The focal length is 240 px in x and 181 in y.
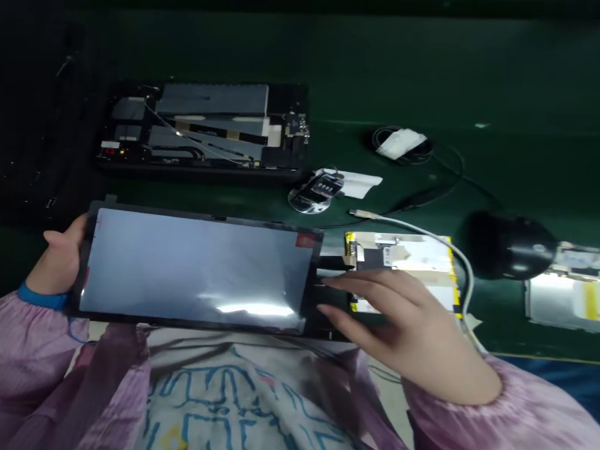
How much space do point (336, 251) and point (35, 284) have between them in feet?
1.129

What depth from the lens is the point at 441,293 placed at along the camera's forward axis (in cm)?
38.8

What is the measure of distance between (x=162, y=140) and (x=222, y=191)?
11.0 cm

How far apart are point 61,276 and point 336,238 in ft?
1.070

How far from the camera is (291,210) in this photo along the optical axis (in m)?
0.361

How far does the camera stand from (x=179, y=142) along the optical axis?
0.893 ft

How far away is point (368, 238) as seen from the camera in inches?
14.76

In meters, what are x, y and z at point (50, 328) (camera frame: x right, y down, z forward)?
(-0.224, 0.133, 0.153)

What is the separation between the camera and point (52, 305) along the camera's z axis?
0.157m

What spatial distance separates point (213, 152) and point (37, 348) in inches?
12.99

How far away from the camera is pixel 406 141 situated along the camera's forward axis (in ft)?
1.378

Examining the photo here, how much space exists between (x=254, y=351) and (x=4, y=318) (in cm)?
29.2

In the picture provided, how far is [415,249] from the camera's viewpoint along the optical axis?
0.394 meters

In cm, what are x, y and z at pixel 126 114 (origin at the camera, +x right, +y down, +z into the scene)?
(-20.1, -18.7, 25.6)

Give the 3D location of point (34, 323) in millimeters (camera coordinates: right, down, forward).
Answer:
(-232, 122, 142)

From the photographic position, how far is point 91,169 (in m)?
0.223

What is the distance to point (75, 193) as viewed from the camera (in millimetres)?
203
